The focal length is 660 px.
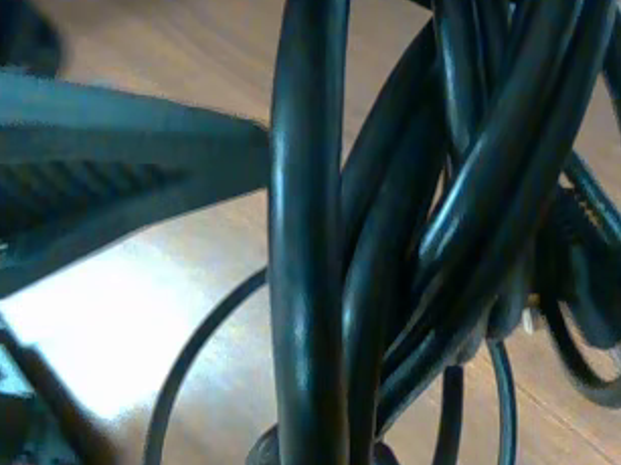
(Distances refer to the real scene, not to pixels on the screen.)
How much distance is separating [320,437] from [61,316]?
57.9cm

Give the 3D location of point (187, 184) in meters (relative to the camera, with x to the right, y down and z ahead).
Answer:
(-0.020, -0.008, 0.111)

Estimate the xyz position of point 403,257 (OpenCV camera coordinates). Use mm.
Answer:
(13, 4, 93)

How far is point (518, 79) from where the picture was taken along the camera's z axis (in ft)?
0.29

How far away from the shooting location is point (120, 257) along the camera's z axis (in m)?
0.60

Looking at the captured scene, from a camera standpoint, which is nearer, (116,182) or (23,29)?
(116,182)

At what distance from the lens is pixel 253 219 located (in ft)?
1.85

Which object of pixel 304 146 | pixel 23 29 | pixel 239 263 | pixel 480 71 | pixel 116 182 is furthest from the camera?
pixel 239 263

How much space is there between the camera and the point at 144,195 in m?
0.12

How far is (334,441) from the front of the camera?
0.07m

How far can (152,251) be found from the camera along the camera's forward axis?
59.3 cm

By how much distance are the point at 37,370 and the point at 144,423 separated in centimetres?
13.1

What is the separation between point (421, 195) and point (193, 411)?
0.46 meters

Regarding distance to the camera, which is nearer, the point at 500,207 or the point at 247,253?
the point at 500,207

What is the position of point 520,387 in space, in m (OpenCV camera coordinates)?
(0.139, 0.102, 0.425)

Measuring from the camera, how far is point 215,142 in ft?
0.33

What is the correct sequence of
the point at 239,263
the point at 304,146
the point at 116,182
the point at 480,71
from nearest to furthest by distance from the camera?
the point at 304,146 < the point at 480,71 < the point at 116,182 < the point at 239,263

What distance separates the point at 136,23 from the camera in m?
0.73

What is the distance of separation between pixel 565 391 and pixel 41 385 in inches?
17.07

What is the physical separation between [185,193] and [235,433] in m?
0.41

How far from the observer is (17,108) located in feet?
0.32

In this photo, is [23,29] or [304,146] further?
[23,29]
